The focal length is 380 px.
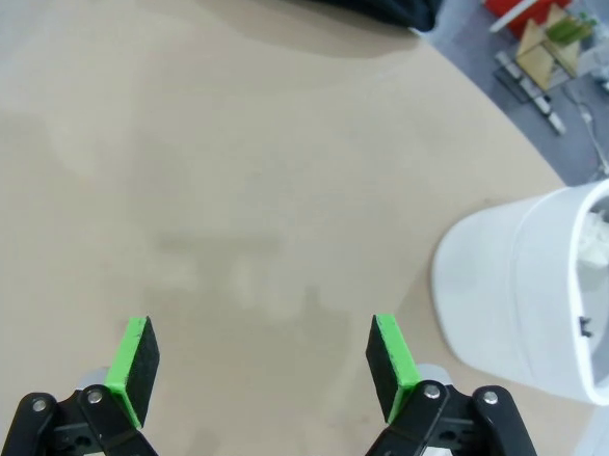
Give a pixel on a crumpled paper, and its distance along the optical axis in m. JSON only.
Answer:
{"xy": [596, 238], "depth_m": 0.212}

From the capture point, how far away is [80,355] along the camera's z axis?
8.47 inches

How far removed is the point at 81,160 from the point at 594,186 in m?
0.325

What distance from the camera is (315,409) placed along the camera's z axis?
0.249 meters

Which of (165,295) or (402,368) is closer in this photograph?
(402,368)

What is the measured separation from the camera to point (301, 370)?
0.250 meters

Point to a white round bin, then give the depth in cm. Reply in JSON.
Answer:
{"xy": [525, 288], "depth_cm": 18.9}

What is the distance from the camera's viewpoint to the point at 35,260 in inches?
8.43

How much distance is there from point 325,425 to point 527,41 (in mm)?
1741

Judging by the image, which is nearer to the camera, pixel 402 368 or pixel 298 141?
pixel 402 368

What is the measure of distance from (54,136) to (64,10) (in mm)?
118

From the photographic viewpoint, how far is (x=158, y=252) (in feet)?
0.776

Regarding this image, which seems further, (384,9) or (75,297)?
(384,9)

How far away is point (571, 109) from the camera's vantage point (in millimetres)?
1623

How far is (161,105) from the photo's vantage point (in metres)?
0.246

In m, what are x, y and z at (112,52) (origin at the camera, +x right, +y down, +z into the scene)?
(-0.144, -0.134, 0.240)

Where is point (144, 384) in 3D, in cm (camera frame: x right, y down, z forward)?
(-5.3, 5.2, 11.0)

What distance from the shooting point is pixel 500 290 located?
8.34 inches

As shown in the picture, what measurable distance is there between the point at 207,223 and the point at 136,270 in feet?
0.187
